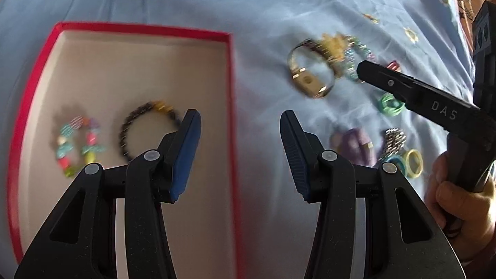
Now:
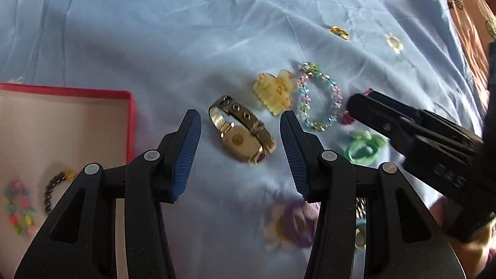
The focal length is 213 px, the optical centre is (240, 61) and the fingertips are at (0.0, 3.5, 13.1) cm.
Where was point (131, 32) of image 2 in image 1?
out of view
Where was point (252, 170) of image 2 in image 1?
[317, 104]
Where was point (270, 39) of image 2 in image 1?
[324, 15]
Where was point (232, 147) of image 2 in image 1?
[303, 85]
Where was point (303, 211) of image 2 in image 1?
[358, 139]
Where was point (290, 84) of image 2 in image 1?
[343, 44]
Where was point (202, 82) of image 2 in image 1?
[278, 37]
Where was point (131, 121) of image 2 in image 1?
[231, 57]
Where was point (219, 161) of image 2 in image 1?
[294, 95]
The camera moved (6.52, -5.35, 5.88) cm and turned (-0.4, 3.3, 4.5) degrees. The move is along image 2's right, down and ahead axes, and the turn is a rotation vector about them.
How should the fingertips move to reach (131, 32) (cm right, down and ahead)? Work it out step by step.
In image 1: out of view, so can't triangulate
Depth by eye ≈ 21.0 cm
Right of the camera ≈ -12.0 cm
Down from the camera ≈ -3.3 cm
Offset = (right, down, depth) - fingertips = (-12.0, -3.3, 21.0) - (0.0, 3.5, 13.1) = (-12.0, -6.8, 7.9) cm
Between the fingers? no
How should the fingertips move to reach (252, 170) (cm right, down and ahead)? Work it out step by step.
In image 1: (317, 104)
Lens distortion: too large to triangulate
Depth by eye ≈ 16.2 cm
Right of the camera ≈ 1.0 cm
Down from the camera ≈ 9.1 cm
Offset = (right, down, depth) - fingertips = (1.0, 9.1, 16.2) - (0.0, 3.5, 13.1) = (1.0, 5.6, 3.1) cm
Between the fingers? no
